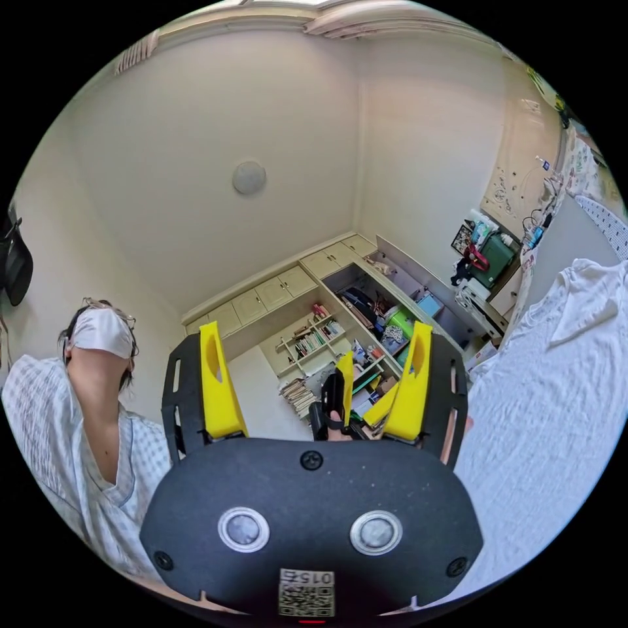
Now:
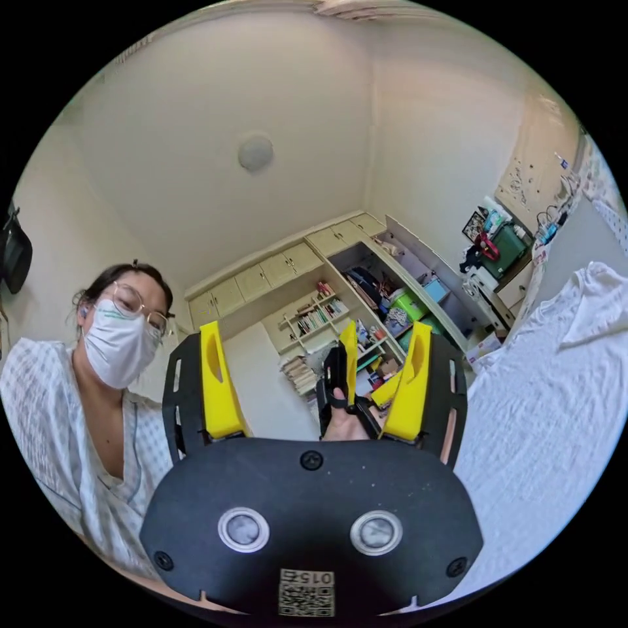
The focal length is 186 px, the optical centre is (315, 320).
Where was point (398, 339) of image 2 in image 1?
[396, 356]
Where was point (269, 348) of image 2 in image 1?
[267, 372]
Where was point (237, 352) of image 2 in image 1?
[235, 375]
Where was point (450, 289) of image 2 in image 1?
[443, 303]
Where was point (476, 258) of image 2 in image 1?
[466, 270]
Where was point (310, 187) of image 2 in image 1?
[302, 212]
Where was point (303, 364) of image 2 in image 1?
[302, 386]
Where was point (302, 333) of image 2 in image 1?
[300, 356]
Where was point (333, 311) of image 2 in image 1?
[329, 333]
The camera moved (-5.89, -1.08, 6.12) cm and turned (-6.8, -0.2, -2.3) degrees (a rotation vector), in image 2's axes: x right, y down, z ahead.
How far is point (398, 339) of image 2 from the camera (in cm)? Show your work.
In image 1: (396, 356)
Lens distortion: small
Without the rotation = (396, 356) rotated by (6.8, 0.2, 2.3) degrees = (394, 337)
Parallax in x = 394 - 398 = -4 px, too small to triangulate
Estimated depth ~ 310.6 cm
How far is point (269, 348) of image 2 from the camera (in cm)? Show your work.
In image 1: (267, 372)
Lens distortion: small
Without the rotation = (267, 372) rotated by (6.8, 0.2, 2.3) degrees = (267, 347)
Parallax in x = 267 - 269 = -2 px, too small to triangulate
Estimated depth ~ 391.6 cm
